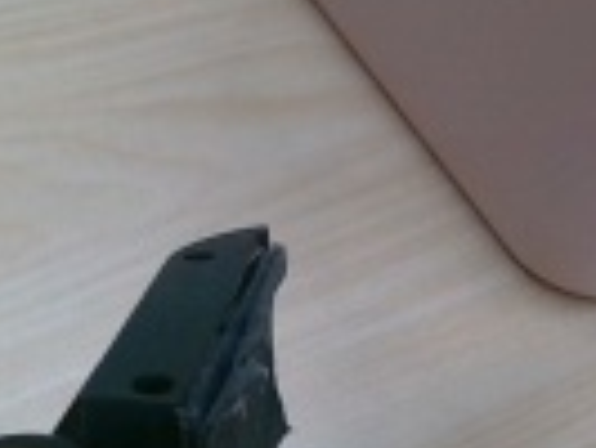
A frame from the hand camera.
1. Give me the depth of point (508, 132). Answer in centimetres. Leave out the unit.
17.5
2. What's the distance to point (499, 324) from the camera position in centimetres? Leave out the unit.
18.0
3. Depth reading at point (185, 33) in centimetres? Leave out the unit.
22.9
